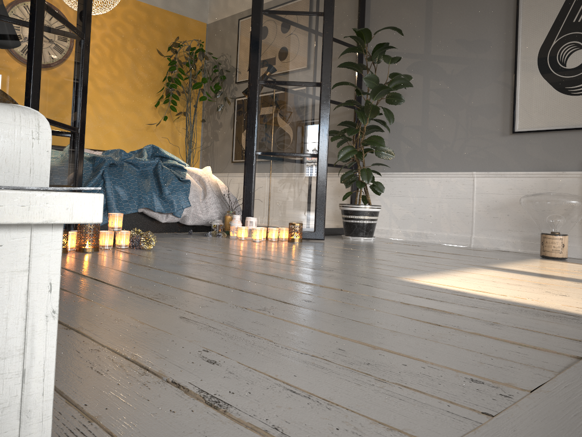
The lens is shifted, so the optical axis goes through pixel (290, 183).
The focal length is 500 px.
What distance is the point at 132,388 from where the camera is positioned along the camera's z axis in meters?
0.83

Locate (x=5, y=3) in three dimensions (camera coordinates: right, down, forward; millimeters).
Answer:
(-1532, -972, 2703)

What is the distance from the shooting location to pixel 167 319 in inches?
51.0

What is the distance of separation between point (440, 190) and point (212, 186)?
75.2 inches

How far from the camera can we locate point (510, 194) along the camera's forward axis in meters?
3.82

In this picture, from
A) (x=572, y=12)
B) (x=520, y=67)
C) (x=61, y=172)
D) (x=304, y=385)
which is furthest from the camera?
(x=520, y=67)

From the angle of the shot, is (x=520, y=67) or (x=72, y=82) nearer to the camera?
(x=72, y=82)

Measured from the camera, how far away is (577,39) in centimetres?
352

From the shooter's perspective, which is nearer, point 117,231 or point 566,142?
point 117,231

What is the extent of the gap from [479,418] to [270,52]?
3.47 meters

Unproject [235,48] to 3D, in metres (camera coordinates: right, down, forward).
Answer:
(-0.70, -1.71, 6.35)

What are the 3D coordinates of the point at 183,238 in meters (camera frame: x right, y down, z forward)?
(-0.78, 0.39, 3.64)

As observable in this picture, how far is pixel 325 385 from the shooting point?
88 centimetres

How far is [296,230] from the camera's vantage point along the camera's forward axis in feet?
12.7

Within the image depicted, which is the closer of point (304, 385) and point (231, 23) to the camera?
point (304, 385)

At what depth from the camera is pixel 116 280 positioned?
181 cm

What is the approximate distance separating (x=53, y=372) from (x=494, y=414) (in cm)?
67

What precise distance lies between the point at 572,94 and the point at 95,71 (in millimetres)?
4795

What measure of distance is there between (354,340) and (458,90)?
3436 millimetres

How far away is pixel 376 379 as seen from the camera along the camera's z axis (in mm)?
925

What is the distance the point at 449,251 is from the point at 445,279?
1.37 metres

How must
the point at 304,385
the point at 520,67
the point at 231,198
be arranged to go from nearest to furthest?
the point at 304,385, the point at 520,67, the point at 231,198

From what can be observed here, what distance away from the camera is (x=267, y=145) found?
3902 mm
